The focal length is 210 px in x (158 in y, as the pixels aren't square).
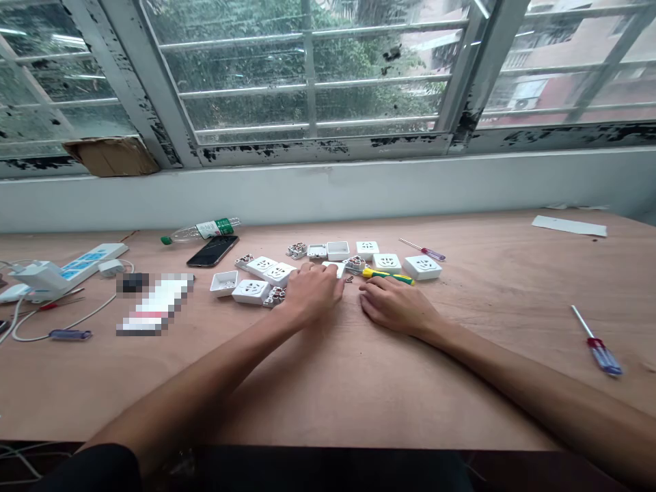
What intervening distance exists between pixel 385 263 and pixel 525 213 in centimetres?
56.5

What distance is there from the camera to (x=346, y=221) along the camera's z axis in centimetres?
69.7

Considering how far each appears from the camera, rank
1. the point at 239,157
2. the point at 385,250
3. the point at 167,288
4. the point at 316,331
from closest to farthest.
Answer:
the point at 316,331 < the point at 167,288 < the point at 385,250 < the point at 239,157

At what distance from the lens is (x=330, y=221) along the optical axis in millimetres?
698

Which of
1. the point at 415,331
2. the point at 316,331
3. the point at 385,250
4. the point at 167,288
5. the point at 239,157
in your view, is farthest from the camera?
the point at 239,157

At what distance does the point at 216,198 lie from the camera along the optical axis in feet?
2.08

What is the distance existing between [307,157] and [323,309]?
57.3 centimetres

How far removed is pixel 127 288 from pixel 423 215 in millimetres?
825

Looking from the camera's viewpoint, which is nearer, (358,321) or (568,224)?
(358,321)

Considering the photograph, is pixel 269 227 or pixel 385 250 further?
pixel 269 227

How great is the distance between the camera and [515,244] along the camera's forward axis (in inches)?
21.53

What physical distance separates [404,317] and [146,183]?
80.1 cm

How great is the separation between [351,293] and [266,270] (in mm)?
180

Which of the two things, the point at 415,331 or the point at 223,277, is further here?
the point at 223,277

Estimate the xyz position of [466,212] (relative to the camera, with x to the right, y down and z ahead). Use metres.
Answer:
(0.430, -0.141, 0.719)

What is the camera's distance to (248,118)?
1.814ft

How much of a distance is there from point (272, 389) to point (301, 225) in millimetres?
526

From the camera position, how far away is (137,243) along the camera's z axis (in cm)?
61.9

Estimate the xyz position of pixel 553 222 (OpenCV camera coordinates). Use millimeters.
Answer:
(610, -84, 644)

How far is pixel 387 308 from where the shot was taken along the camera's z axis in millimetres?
324

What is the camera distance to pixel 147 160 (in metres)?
0.57

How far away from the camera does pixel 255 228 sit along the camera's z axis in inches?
26.69

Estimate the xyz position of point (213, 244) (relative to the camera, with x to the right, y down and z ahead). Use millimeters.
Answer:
(-346, -8, 618)
